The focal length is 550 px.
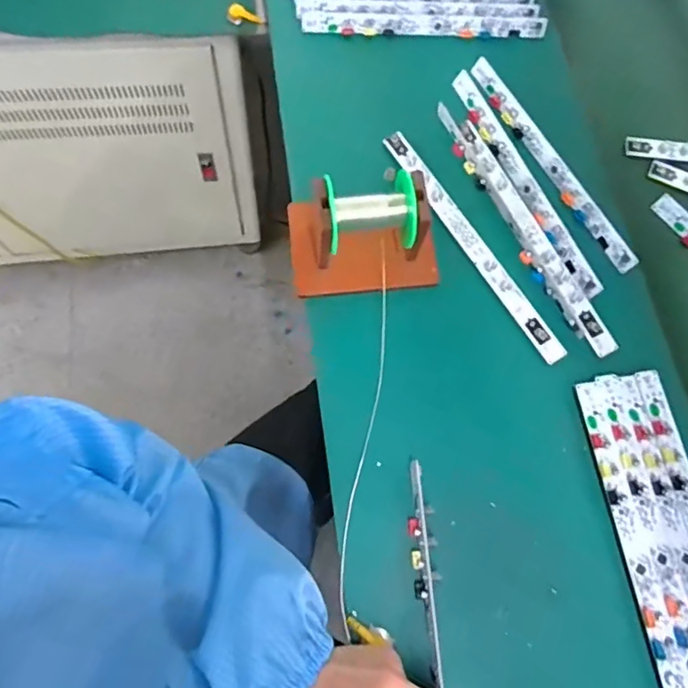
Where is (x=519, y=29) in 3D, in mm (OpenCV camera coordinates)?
(212, -380, 642)

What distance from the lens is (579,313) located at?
1.751ft

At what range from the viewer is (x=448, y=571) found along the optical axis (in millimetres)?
465

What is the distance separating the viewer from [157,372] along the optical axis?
4.205 ft

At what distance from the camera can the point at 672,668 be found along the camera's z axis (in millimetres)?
440

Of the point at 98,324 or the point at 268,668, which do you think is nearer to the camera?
the point at 268,668

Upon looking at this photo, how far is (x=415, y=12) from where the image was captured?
2.071 feet

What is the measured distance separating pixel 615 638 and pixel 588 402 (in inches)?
7.53

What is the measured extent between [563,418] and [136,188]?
84.3 cm

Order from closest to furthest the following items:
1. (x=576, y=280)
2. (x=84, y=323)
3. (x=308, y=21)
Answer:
(x=576, y=280) → (x=308, y=21) → (x=84, y=323)

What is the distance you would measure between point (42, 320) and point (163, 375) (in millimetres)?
277

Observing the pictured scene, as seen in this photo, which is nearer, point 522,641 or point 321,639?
point 321,639

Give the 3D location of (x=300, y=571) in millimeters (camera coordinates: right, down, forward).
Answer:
(-33, 176, 439)

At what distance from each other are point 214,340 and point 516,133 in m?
0.89

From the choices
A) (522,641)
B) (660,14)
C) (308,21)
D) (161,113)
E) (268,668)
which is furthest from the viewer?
(161,113)

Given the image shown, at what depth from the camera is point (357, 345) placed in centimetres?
50.2

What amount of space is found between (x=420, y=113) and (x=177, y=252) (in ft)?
2.55

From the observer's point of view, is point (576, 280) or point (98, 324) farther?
point (98, 324)

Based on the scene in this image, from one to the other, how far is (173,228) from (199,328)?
26.3 cm

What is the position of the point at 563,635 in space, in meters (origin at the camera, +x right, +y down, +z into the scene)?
(0.178, 0.235, 0.454)

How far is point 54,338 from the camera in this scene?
1208 millimetres

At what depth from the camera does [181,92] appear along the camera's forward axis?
796 mm

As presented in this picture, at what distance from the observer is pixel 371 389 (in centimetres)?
48.8
